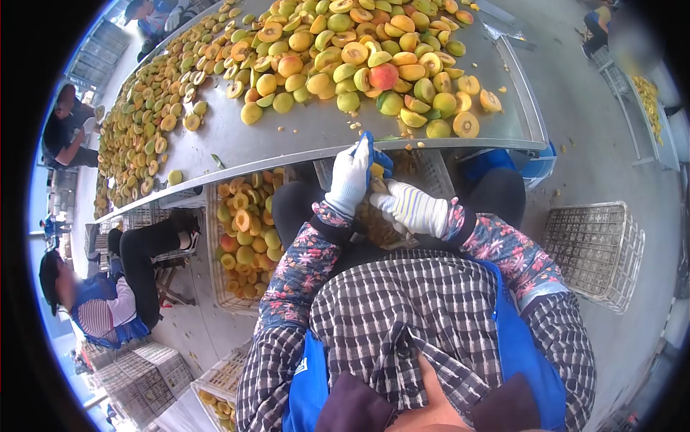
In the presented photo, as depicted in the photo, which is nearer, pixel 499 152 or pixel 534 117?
pixel 534 117

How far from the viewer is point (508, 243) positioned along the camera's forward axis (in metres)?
0.284

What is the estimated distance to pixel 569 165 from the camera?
2.707 feet

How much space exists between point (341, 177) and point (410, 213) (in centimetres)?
12.6

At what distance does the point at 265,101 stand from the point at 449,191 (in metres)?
0.574

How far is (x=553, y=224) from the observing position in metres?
0.780

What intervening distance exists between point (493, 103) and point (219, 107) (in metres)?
0.799

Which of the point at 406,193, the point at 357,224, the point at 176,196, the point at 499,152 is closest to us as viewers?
the point at 406,193

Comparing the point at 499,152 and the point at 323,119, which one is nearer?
the point at 323,119

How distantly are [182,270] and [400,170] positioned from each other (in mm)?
1305

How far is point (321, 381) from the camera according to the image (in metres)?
0.167

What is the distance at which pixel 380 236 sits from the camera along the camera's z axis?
83.3 cm

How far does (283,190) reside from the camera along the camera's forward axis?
0.428 m

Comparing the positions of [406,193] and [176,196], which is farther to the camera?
[176,196]

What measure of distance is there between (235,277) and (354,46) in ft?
2.850

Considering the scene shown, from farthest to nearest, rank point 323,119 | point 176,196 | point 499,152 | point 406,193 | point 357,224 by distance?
point 176,196, point 499,152, point 323,119, point 357,224, point 406,193

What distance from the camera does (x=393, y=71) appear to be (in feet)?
1.297

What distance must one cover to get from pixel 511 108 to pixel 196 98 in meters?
1.040

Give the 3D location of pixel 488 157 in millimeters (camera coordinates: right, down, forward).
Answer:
(425, -228, 654)

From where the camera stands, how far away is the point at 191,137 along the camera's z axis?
0.517m

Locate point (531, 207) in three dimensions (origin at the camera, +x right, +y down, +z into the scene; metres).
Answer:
(0.817, -0.076, 0.865)

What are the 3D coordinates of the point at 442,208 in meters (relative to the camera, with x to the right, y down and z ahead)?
(0.112, -0.022, 0.311)

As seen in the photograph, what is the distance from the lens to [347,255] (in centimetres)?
41.2
